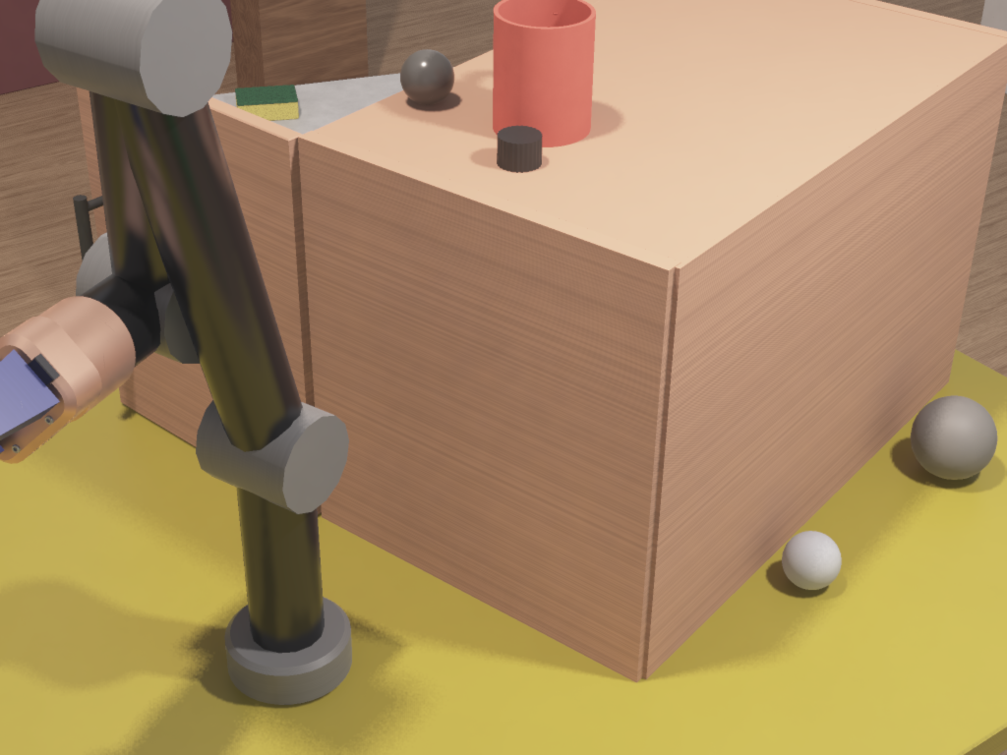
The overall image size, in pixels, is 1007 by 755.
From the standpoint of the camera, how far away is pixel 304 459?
1.01 m

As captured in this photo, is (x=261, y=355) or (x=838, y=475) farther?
(x=838, y=475)

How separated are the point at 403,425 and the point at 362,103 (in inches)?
59.38

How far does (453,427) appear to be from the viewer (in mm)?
1137

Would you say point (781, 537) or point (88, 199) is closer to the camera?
point (781, 537)

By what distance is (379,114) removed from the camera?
1144 mm

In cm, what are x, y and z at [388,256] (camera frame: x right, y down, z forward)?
(-8.0, -8.5, 110.2)

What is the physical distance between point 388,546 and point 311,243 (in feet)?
0.84

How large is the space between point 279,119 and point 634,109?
4.786 ft

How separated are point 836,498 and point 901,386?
124 millimetres

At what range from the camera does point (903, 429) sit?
4.616 feet

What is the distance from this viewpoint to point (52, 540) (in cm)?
126.0

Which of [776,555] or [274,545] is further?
[776,555]

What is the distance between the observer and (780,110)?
1159 mm

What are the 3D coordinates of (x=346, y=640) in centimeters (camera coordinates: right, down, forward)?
(-11.1, 18.6, 111.8)

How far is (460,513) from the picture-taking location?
117.4 centimetres

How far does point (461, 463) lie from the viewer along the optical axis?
1149 millimetres
